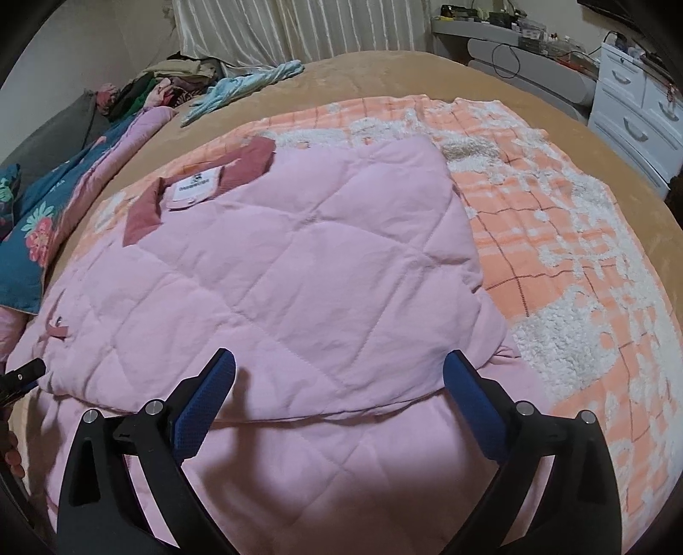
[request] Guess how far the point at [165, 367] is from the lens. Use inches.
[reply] Maybe 4.8 in.
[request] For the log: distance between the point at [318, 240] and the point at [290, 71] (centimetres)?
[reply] Roughly 107.7 cm.
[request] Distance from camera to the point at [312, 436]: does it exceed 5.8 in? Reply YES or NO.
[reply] NO
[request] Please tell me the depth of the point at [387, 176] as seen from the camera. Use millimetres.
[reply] About 165 mm from the camera.
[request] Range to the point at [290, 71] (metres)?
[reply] Around 0.804 m.
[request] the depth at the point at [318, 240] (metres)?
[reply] About 0.148 m from the camera.
